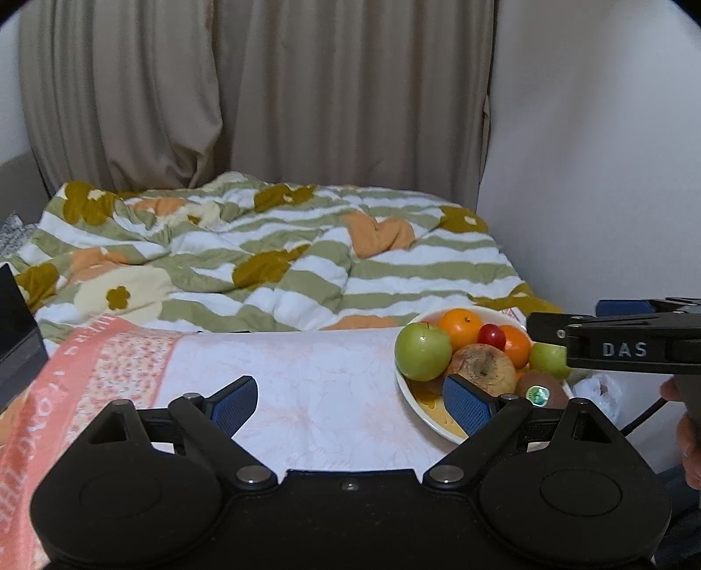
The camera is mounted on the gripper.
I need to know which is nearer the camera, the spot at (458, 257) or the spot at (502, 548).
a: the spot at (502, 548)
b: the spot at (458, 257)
a
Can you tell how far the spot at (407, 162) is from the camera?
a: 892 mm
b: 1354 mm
b
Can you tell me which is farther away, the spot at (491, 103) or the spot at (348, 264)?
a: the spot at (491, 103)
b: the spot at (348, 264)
a
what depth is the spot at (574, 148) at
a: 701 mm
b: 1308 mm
a
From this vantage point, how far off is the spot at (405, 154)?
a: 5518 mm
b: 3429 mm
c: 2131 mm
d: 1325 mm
d
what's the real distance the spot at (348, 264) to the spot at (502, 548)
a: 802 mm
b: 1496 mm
a
